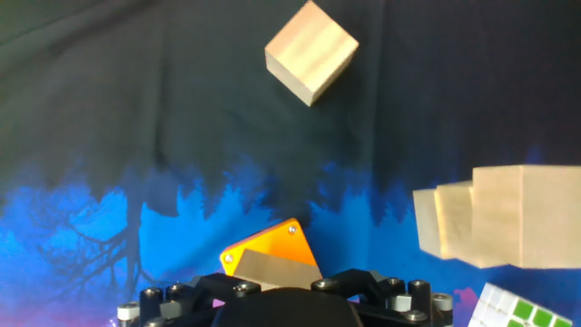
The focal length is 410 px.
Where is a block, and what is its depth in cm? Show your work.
Pixel: (527, 203)
Edges: (526, 165), (526, 267)
Size in the image = 267 - 165 = 102 px
Actual size ≈ 5.8 cm
Depth = focal length * actual size / size in the image = 410 * 5.8 / 102 = 23.3 cm
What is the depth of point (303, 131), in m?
0.416
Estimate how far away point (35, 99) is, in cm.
40.8
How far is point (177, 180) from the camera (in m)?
0.408
